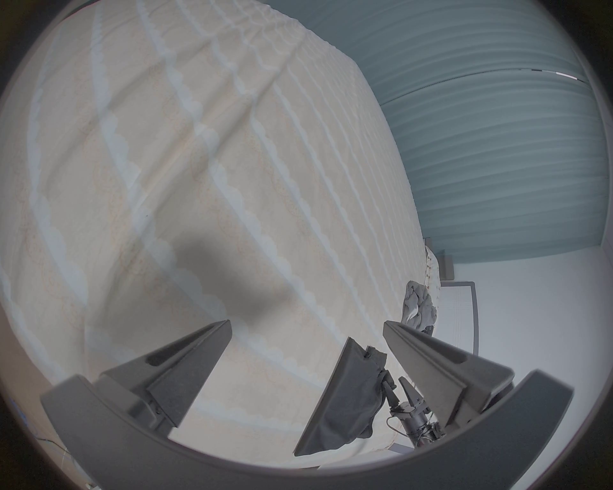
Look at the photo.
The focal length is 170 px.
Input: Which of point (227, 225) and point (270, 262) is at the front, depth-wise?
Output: point (227, 225)
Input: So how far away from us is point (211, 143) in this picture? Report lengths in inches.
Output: 4.8
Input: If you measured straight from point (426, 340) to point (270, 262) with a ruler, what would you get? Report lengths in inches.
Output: 5.7
